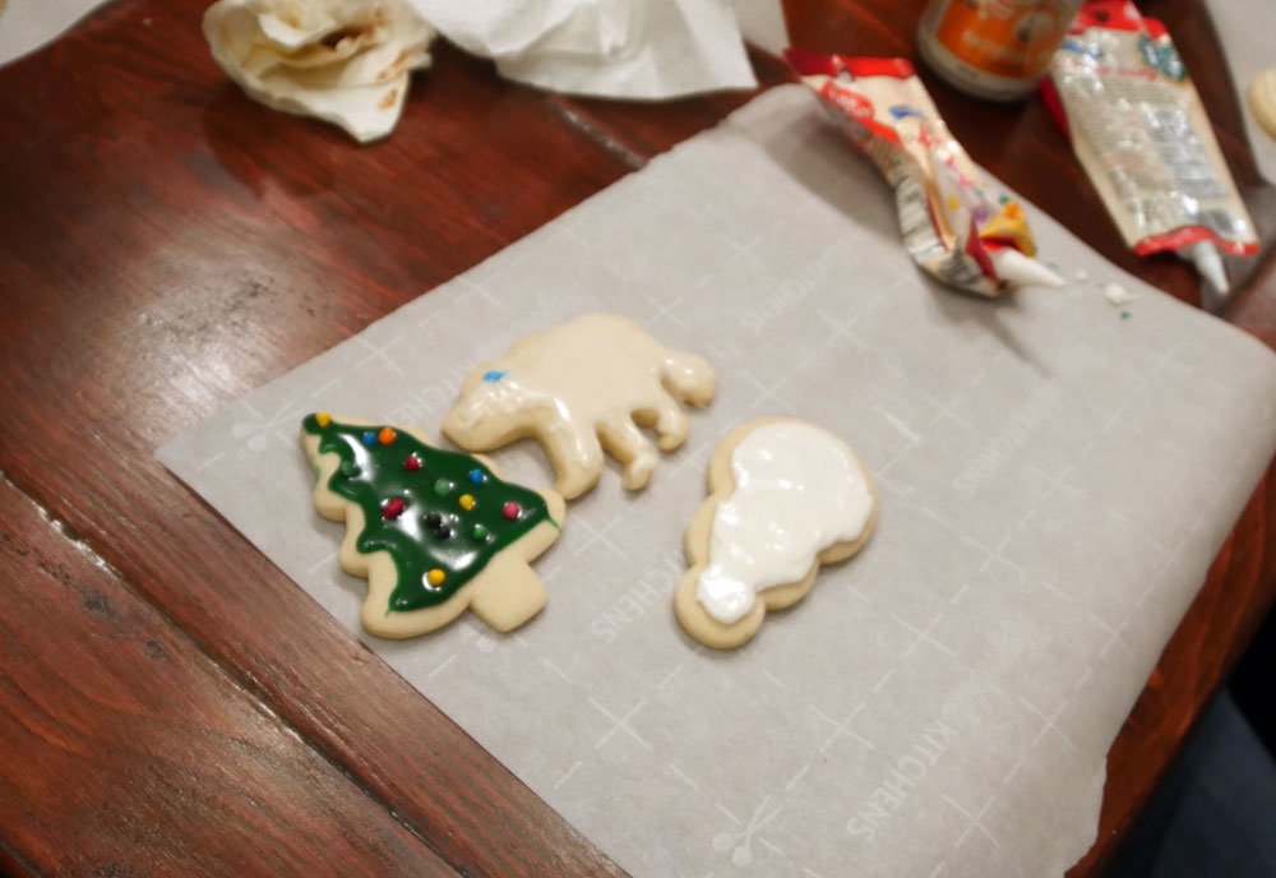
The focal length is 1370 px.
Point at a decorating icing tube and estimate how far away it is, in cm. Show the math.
Pixel: (928, 174)
Endpoints: (800, 49), (1017, 286)
Span in pixels = sqrt((1017 - 800)**2 + (286 - 49)**2) = 321 px
Actual span ~ 12.8 cm
Depth = focal length * actual span / span in pixels = 1370 * 12.8 / 321 = 54.6 cm
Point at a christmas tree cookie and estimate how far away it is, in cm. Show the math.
Pixel: (429, 527)
Endpoints: (301, 440), (544, 604)
Span in pixels = sqrt((544 - 301)**2 + (604 - 440)**2) = 293 px
Actual span ~ 9.1 cm
Depth = focal length * actual span / span in pixels = 1370 * 9.1 / 293 = 42.5 cm
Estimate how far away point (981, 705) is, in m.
0.441
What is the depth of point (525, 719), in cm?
41.2
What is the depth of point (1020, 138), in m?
0.608
